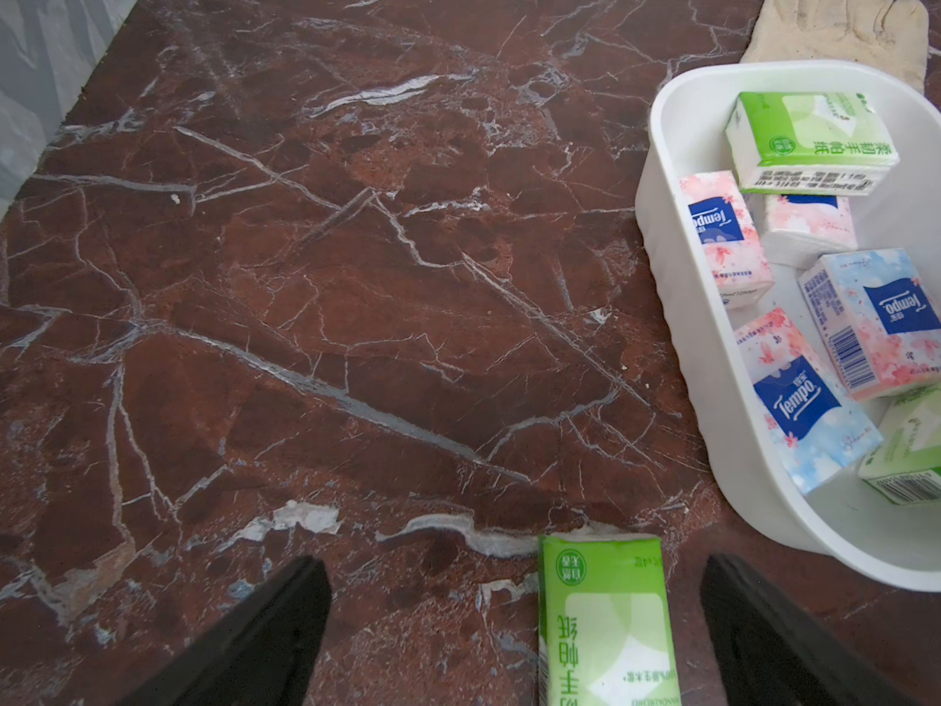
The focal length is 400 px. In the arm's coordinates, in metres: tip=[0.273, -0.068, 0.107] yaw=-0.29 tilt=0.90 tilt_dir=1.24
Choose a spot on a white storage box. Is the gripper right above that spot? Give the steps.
White storage box: pixel (937, 212)
Going straight down, the gripper lands at: (504, 559)
Gap right in the picture: about 0.234 m
Gap up in the picture: about 0.159 m
Picture right, in the arm's axes = (cos(yaw), sin(yaw)) = (cos(-0.29), sin(-0.29)) = (0.958, -0.286)
Picture up, in the arm's axes = (-sin(yaw), cos(yaw)) = (0.286, 0.958)
Move = gap right * picture right + gap up * picture up = 0.234 * (0.958, -0.286) + 0.159 * (0.286, 0.958) = (0.270, 0.085) m
Target = tip + move = (0.273, -0.068) + (0.270, 0.085) = (0.543, 0.017) m
Length of the move = sqrt(0.270^2 + 0.085^2) = 0.283 m
Lined up (within 0.02 m)? 0.283 >= 0.02, so no
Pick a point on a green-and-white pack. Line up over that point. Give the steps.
Green-and-white pack: pixel (608, 663)
Going straight down, the gripper lands at: (504, 559)
Gap right in the picture: about 0.039 m
Gap up in the picture: about -0.032 m
Picture right, in the arm's axes = (cos(yaw), sin(yaw)) = (cos(-0.29), sin(-0.29)) = (0.958, -0.286)
Picture up, in the arm's axes = (-sin(yaw), cos(yaw)) = (0.286, 0.958)
Move = gap right * picture right + gap up * picture up = 0.039 * (0.958, -0.286) + (-0.032) * (0.286, 0.958) = (0.028, -0.042) m
Target = tip + move = (0.273, -0.068) + (0.028, -0.042) = (0.301, -0.110) m
Length of the move = sqrt(0.028^2 + (-0.042)^2) = 0.050 m
Already lined up (within 0.02 m)? 0.050 >= 0.02, so no
